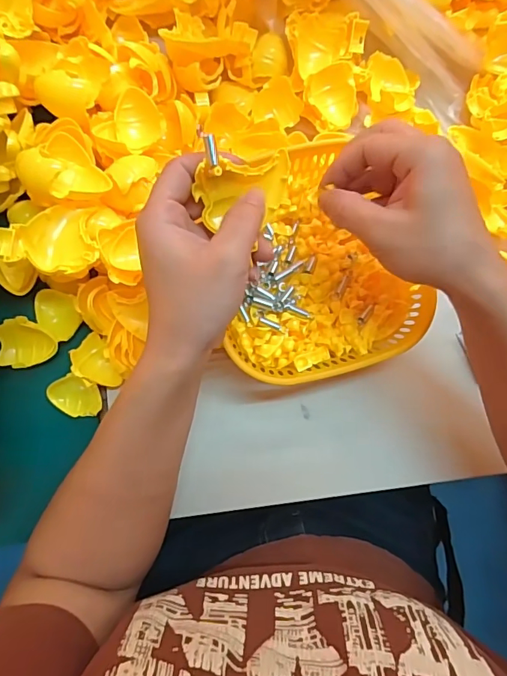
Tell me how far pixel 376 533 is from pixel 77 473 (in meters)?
0.284

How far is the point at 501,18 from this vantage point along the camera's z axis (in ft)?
1.183

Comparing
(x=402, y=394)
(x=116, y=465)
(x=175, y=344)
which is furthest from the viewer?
(x=402, y=394)

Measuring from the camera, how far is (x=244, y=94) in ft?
1.292

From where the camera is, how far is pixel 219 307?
25.4cm

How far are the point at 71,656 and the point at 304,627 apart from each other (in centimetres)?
13.7

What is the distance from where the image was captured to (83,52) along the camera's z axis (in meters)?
0.345

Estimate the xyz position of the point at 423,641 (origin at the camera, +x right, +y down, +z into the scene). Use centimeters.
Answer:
(9.7, 17.4, 25.9)

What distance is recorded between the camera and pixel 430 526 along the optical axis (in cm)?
48.2

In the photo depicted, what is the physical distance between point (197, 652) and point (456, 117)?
0.465 m

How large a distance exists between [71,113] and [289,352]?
9.66 inches

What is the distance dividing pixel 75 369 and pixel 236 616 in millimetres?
211

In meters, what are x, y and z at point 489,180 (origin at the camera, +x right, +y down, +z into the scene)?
(0.194, -0.130, 0.370)

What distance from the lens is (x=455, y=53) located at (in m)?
0.389

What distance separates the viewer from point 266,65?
1.276ft

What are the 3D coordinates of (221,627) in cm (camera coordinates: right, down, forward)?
(-1.9, 17.3, 26.9)

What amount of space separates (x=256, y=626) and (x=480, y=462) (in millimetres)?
244

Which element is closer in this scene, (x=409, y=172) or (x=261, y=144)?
(x=409, y=172)

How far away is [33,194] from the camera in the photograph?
0.329m

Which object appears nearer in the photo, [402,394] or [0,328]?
[0,328]

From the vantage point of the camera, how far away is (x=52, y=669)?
236 millimetres

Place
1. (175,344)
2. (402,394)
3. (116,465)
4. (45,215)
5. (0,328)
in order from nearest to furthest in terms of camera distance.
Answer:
(175,344) → (116,465) → (45,215) → (0,328) → (402,394)

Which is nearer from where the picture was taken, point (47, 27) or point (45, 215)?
point (45, 215)
